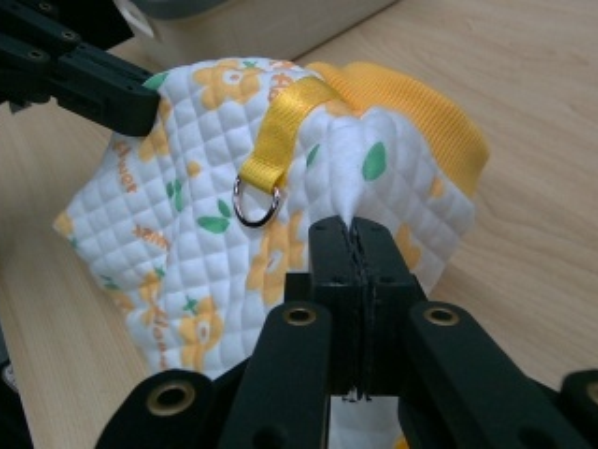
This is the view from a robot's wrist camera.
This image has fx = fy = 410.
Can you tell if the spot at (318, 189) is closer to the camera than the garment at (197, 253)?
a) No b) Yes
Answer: b)
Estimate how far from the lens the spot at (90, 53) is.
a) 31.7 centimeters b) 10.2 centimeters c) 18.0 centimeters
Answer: c)
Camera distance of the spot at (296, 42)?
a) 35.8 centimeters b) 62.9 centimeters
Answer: a)
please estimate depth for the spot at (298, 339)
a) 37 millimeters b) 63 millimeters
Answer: b)
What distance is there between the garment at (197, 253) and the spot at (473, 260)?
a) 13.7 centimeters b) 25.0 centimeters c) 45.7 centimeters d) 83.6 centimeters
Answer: a)
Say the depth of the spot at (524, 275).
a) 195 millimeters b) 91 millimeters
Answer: a)
